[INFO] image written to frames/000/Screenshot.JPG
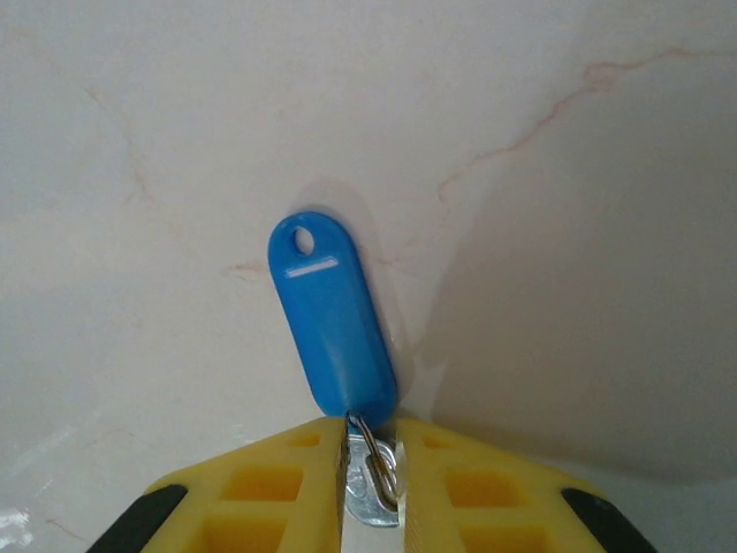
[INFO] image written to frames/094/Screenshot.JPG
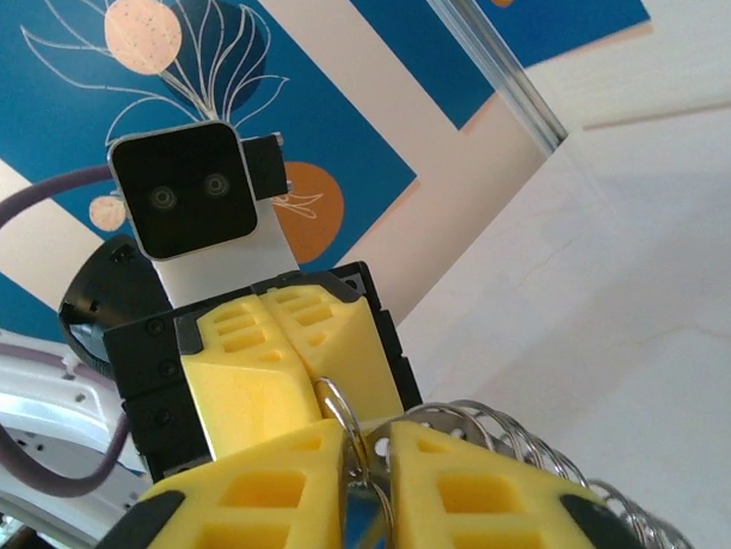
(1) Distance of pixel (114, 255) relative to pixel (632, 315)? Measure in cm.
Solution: 43.4
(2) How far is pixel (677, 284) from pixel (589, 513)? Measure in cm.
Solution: 44.9
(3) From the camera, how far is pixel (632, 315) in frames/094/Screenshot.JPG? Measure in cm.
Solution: 44.1
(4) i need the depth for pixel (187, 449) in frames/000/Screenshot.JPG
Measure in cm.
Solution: 13.9
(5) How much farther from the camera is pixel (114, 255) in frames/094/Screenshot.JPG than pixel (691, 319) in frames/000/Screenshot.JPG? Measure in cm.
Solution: 16.6
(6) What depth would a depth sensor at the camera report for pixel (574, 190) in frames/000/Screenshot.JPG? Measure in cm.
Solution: 7.1
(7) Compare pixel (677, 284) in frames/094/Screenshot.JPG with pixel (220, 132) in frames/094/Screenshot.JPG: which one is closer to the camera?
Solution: pixel (220, 132) in frames/094/Screenshot.JPG
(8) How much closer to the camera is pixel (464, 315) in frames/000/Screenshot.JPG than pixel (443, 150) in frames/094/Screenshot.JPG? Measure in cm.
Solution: 72.4
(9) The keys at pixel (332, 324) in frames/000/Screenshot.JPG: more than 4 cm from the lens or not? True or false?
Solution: True.
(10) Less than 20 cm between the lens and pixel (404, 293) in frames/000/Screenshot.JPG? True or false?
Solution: True.
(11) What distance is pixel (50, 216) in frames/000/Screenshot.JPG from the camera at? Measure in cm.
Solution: 14.4
